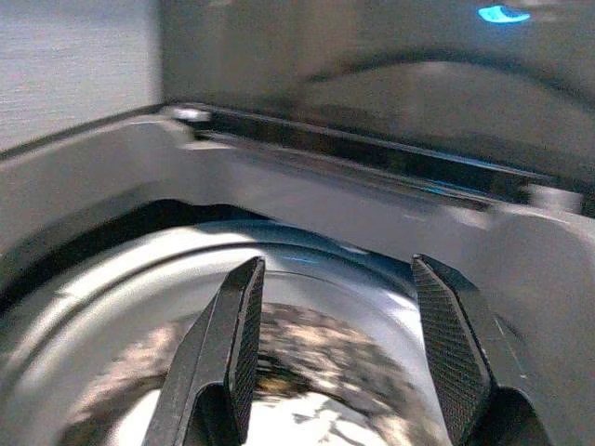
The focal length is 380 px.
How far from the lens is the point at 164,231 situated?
1.429 feet

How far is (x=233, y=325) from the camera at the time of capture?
79 mm

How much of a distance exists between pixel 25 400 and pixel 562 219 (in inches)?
16.69

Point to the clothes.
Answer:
(316, 363)

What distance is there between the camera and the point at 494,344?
72 mm

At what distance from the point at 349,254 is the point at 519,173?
0.623 feet

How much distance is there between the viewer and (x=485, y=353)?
70 mm

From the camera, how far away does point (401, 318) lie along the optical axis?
375 millimetres

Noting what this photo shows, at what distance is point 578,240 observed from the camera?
20.6cm

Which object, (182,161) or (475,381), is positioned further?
(182,161)

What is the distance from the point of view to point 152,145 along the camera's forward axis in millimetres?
388

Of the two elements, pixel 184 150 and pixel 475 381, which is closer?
pixel 475 381

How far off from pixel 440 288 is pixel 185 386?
0.06 m

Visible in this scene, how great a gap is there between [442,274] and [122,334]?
0.37m

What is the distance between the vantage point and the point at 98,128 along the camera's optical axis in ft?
1.21

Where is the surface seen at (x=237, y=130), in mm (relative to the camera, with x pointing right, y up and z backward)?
(-60, 87, -371)

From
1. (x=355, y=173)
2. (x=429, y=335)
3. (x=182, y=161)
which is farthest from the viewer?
(x=182, y=161)

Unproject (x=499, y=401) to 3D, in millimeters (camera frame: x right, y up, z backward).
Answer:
(35, -32, -66)
